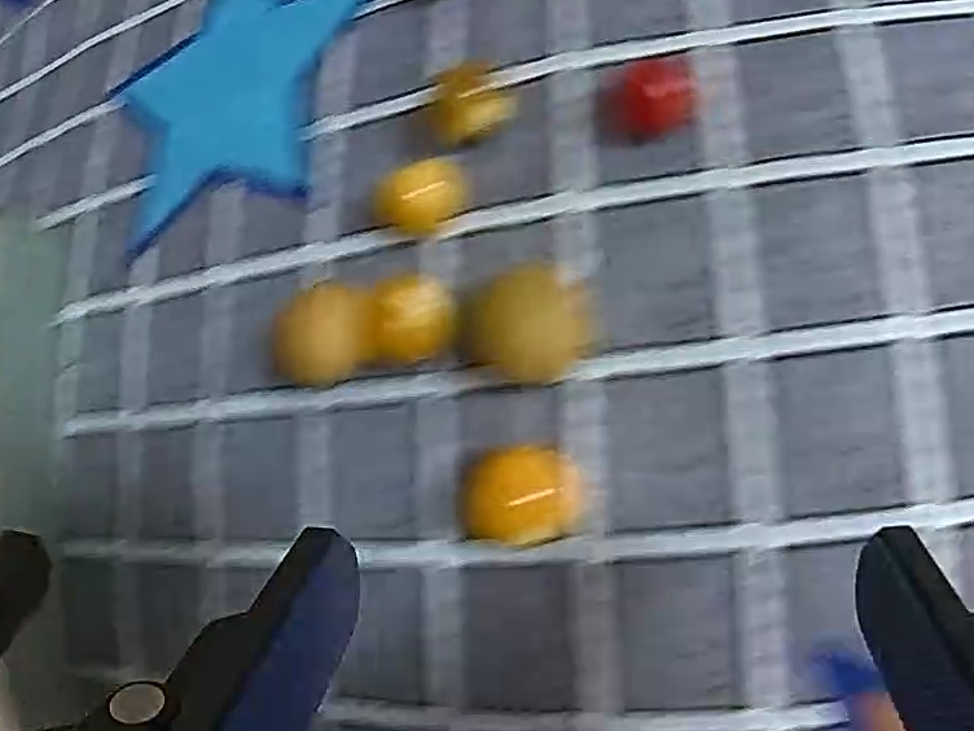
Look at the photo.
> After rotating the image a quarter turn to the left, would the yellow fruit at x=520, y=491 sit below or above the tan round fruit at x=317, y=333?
above
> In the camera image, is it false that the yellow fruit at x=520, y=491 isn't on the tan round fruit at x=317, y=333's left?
no
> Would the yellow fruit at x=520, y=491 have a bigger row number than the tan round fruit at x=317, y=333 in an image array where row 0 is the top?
yes
